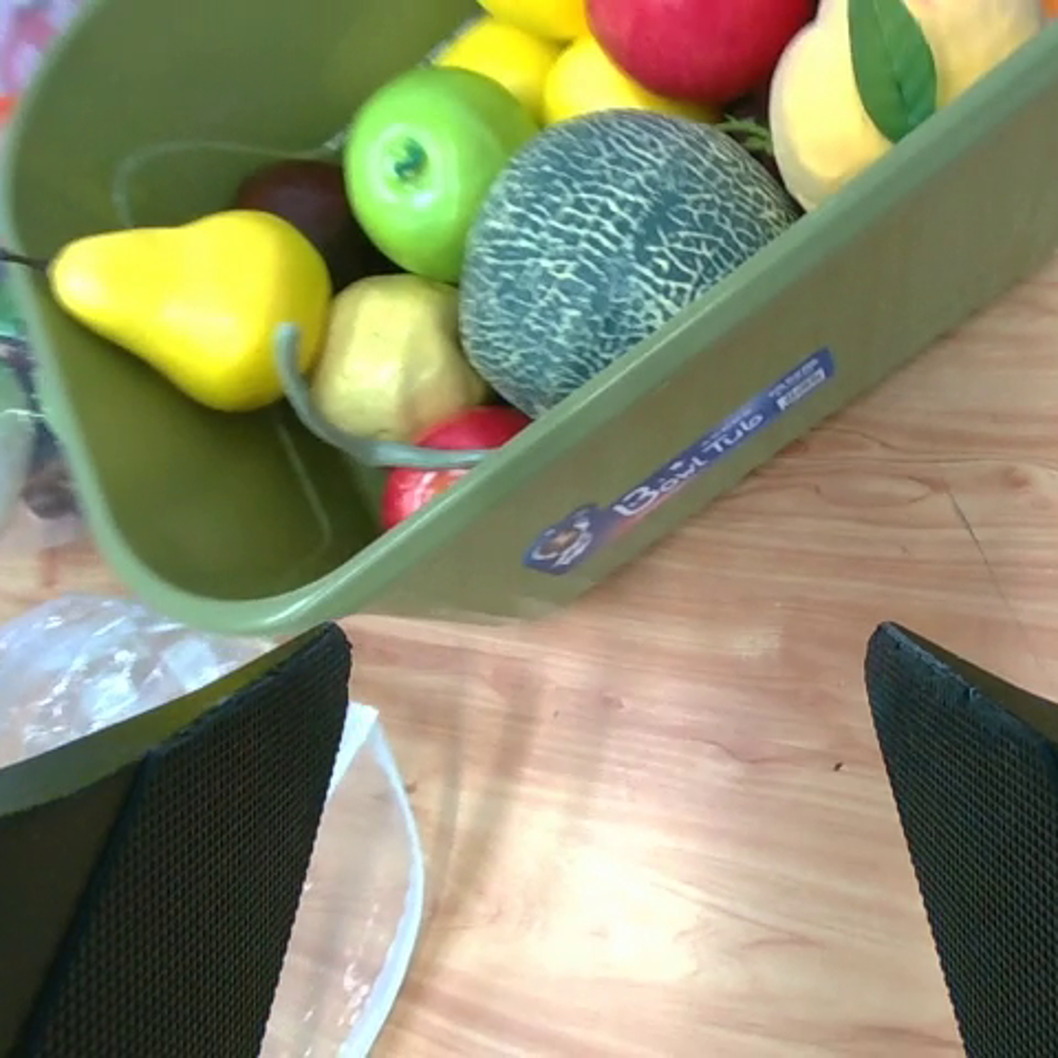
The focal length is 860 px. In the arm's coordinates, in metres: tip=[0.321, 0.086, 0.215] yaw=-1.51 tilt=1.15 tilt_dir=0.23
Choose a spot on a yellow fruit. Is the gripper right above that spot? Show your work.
Yellow fruit: at (497, 49)
Where the gripper would land: (802, 701)
Gap right in the image ≈ -0.097 m
Gap up in the image ≈ 0.265 m
Image right, in the arm's axes = (cos(yaw), sin(yaw)) = (cos(-1.51), sin(-1.51)) = (0.061, -0.998)
Image up, in the arm's axes = (-sin(yaw), cos(yaw)) = (0.998, 0.061)
Move = gap right × image right + gap up × image up = -0.097 × (0.061, -0.998) + 0.265 × (0.998, 0.061) = (0.259, 0.113) m
New position = tip + move = (0.321, 0.086) + (0.259, 0.113) = (0.580, 0.199) m
Length of the move = √(0.259² + 0.113²) = 0.283 m
Lined up (within 0.02 m)? 0.283 ≥ 0.02, so no
